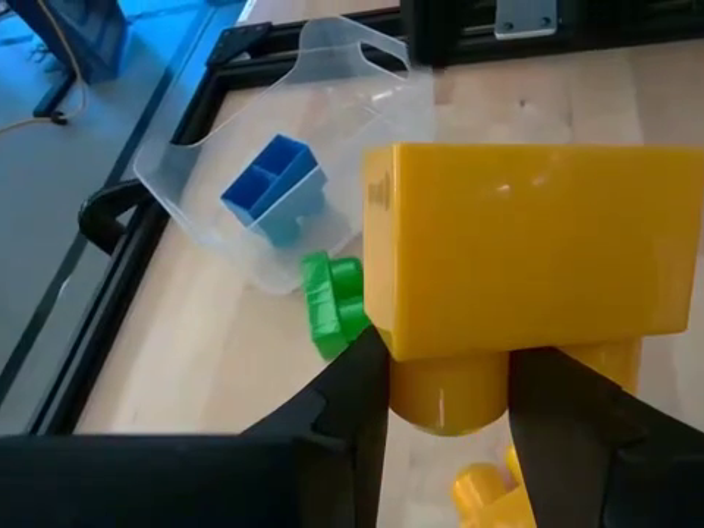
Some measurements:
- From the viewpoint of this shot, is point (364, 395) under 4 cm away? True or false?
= False.
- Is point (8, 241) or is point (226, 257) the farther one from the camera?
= point (8, 241)
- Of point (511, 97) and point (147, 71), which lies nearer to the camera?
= point (511, 97)
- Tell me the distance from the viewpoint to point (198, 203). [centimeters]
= 42.9
